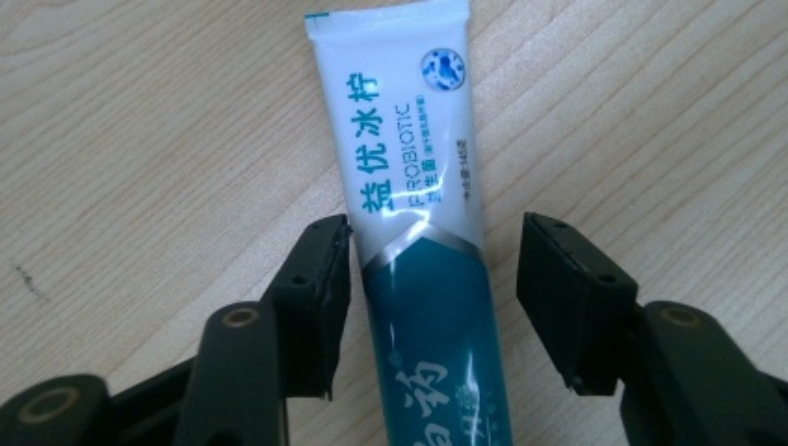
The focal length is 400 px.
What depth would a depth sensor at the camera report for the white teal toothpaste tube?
Approximately 4.3 inches.
